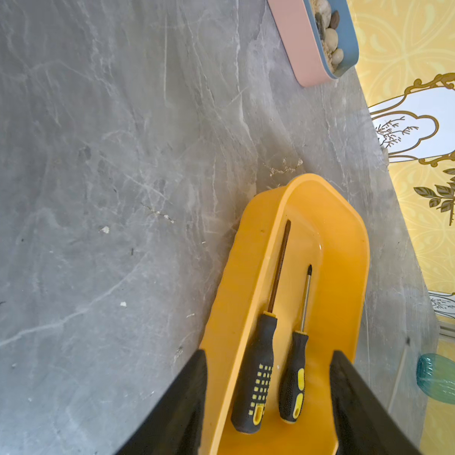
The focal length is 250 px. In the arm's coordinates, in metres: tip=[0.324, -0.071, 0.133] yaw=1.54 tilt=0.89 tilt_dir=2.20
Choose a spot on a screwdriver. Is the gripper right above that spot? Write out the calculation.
Screwdriver: at (256, 368)
Going straight down, the gripper lands at: (143, 297)
Offset right in the picture ≈ 0.095 m
Offset up in the picture ≈ -0.076 m
Picture right, in the arm's axes = (cos(yaw), sin(yaw)) = (cos(1.54), sin(1.54)) = (0.031, 1.000)
Picture up, in the arm's axes = (-sin(yaw), cos(yaw)) = (-1.000, 0.031)
Move = offset right × picture right + offset up × picture up = 0.095 × (0.031, 1.000) + (-0.076) × (-1.000, 0.031) = (0.079, 0.093) m
Goal = tip + move = (0.324, -0.071) + (0.079, 0.093) = (0.403, 0.022) m
Distance to move = √(0.079² + 0.093²) = 0.122 m
Lined up (within 0.02 m)? 0.122 ≥ 0.02, so no
